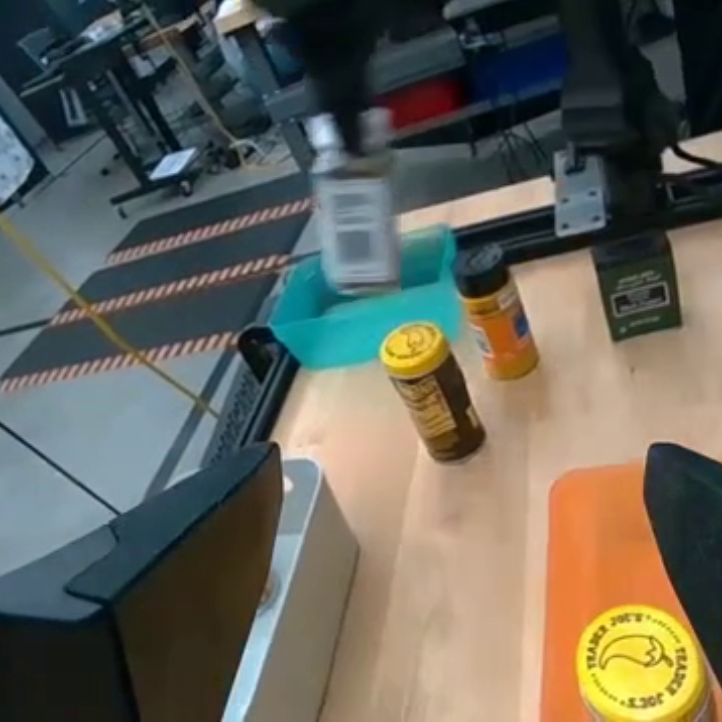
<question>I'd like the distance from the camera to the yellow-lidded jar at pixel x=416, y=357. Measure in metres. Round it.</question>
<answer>0.46 m</answer>
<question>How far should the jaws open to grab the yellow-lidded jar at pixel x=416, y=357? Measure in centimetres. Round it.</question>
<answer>4 cm</answer>
